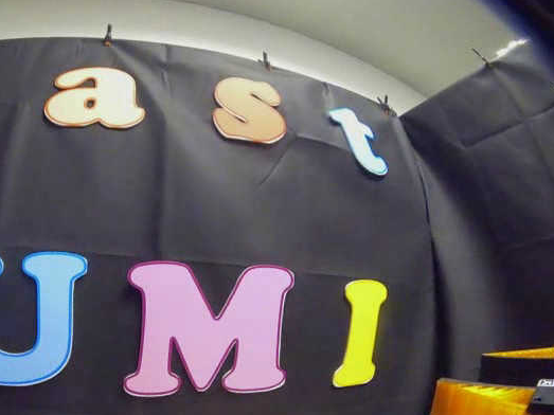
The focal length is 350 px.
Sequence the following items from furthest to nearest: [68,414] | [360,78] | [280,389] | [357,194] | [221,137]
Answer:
[360,78]
[357,194]
[221,137]
[280,389]
[68,414]

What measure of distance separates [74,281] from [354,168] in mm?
786

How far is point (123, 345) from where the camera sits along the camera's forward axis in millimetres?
541

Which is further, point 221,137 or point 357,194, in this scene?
point 357,194

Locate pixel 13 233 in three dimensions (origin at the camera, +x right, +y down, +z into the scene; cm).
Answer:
(-49.3, 3.4, 50.0)

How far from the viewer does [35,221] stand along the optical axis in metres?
0.531

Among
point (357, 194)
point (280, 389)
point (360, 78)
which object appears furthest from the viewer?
point (360, 78)

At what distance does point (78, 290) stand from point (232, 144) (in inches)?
20.16

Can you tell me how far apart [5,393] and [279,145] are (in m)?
0.899

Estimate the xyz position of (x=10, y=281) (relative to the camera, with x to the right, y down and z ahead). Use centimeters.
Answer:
(-48.8, 14.0, 46.8)

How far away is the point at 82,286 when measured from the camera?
1.769 feet

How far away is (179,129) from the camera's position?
74.9 cm

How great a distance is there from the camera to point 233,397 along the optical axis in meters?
0.619

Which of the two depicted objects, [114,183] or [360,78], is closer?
[114,183]

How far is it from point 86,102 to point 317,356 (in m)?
0.864

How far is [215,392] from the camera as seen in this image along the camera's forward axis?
0.604 m

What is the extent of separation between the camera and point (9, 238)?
19.38 inches

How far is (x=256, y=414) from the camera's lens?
63.6 cm

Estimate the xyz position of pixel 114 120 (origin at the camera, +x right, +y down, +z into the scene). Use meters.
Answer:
(-0.339, -0.242, 0.694)

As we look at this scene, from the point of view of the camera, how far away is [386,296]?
0.880m

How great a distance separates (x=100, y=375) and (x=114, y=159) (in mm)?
514

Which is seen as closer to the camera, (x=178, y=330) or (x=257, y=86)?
(x=178, y=330)

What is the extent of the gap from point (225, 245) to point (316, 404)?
49.7 centimetres
